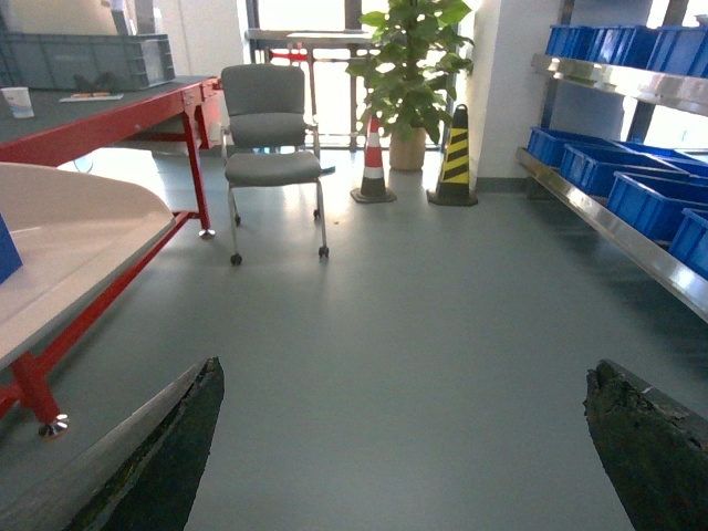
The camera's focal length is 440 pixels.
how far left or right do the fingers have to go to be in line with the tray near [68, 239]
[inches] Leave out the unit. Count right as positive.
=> -8.7
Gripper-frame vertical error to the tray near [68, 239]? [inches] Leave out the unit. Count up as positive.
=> -2.6
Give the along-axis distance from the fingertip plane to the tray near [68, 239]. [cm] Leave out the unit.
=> 20.7
